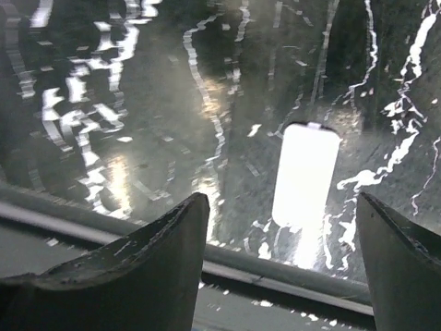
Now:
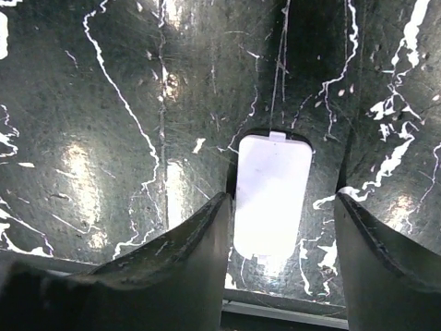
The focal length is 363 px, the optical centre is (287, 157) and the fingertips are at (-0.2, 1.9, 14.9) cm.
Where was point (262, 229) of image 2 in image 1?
[296, 202]
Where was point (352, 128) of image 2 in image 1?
[371, 122]
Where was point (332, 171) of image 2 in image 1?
[354, 157]
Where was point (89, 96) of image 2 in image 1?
[180, 88]
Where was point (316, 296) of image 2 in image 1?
[336, 270]
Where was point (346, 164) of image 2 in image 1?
[365, 151]
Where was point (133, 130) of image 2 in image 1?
[207, 116]
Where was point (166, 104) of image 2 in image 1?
[234, 97]
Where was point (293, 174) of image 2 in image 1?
[323, 157]
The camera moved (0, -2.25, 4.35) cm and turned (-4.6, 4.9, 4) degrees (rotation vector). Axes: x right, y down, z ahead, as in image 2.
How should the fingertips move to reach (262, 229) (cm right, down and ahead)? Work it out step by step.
Same point in image 1: (296, 202)
Lens distortion: small
Without the rotation = (296, 202) rotated by (4.6, -4.9, -4) degrees = (267, 173)
Shift in y = 173 - 229 = -56 px
Pixels from centre = 173 - 157 = 16 px
Depth = (focal length * move down - pixels from centre * move ahead) / shift = (363 * (-2.25) - 16 * 4.35) / (-56) = (-816.75 - 69.6) / (-56) = -886.35 / (-56) = 15.8 cm
Right of the camera = (x - centre x) * depth / focal length = (262 - 287) * 15.8 / 363 = -1.1 cm
Down from the camera = (y - centre y) * depth / focal length = (229 - 157) * 15.8 / 363 = 3.1 cm
From the fingertips = (right, down, depth) - fingertips = (-1.1, 3.1, 15.8) - (-0.2, 1.9, 14.9) = (-0.9, 1.2, 0.9) cm
Would closing now pinch that exact spot? maybe
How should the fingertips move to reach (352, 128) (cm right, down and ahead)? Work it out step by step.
Same point in image 1: (371, 122)
Lens distortion: small
Without the rotation = (371, 122) rotated by (4.6, -4.9, -4) degrees = (336, 88)
Shift in y = 88 - 128 = -40 px
Pixels from centre = 88 - 157 = -69 px
Depth = (focal length * move down - pixels from centre * move ahead) / shift = (363 * (-2.25) - (-69) * 4.35) / (-40) = (-816.75 - (-300.15)) / (-40) = -516.6 / (-40) = 12.9 cm
Right of the camera = (x - centre x) * depth / focal length = (352 - 287) * 12.9 / 363 = 2.3 cm
Down from the camera = (y - centre y) * depth / focal length = (128 - 157) * 12.9 / 363 = -1.0 cm
From the fingertips = (right, down, depth) - fingertips = (2.3, -1.0, 12.9) - (-0.2, 1.9, 14.9) = (2.5, -2.9, -2.0) cm
Would closing now pinch that exact spot? no
